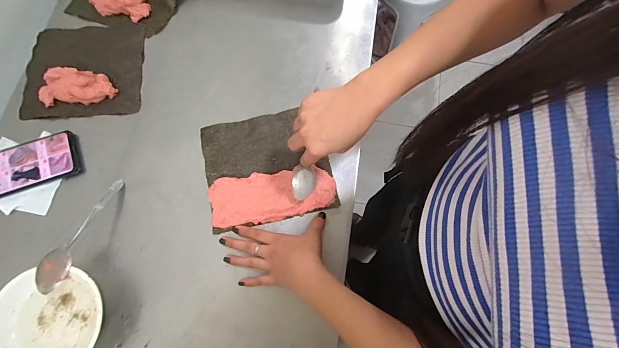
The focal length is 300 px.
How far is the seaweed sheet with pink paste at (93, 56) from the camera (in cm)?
51.9
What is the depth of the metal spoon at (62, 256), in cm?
43.1
